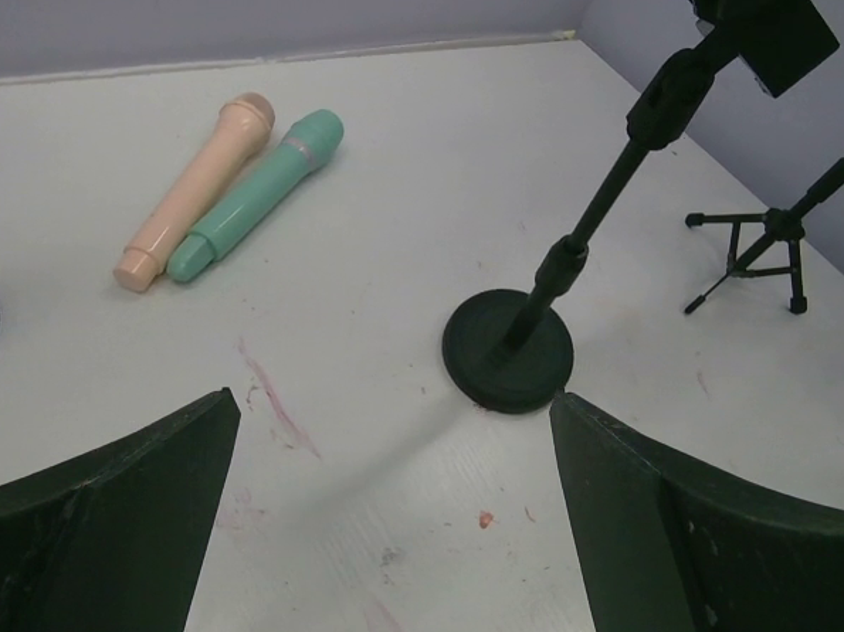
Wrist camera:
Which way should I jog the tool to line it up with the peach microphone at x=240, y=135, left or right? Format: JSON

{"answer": "left"}

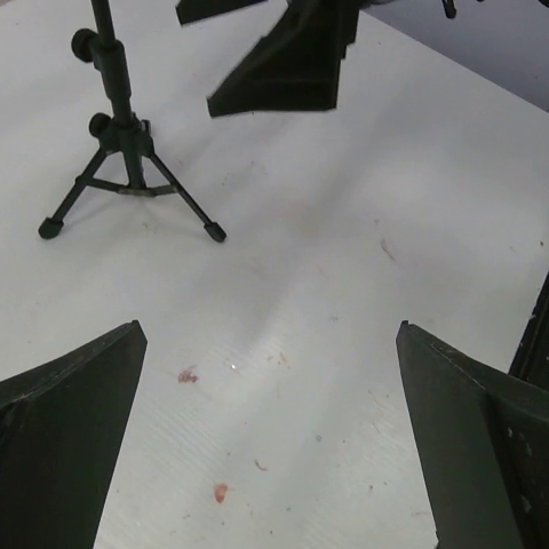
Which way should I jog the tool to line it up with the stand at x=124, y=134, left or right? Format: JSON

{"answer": "left"}

